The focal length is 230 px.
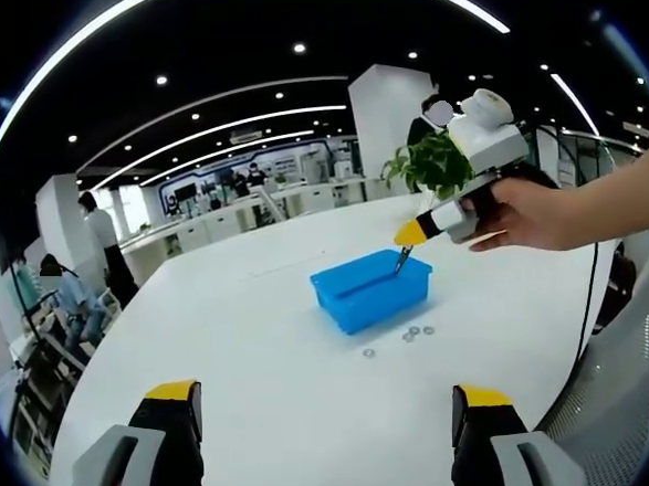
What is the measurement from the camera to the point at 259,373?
0.26 metres

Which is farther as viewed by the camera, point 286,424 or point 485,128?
point 286,424

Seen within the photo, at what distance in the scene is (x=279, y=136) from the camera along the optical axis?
5129 mm

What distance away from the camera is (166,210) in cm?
497.2

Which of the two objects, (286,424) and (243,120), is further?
(243,120)

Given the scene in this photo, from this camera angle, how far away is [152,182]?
189.05 inches

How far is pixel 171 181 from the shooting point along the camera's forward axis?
4850mm

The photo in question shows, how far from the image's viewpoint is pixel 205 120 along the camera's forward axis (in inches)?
144.93

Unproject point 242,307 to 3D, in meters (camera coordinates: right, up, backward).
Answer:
(-0.164, -0.126, -0.431)

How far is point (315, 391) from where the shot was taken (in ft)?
0.73

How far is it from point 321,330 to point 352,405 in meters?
0.14

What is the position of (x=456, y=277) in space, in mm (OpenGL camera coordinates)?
(248, -60, -385)

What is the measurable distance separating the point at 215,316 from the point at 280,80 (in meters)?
3.73

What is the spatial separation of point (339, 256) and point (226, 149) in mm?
5439

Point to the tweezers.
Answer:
(402, 259)

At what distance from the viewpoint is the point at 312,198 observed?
110.97 inches

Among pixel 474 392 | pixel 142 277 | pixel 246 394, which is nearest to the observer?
pixel 474 392

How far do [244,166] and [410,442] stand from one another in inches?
224.99
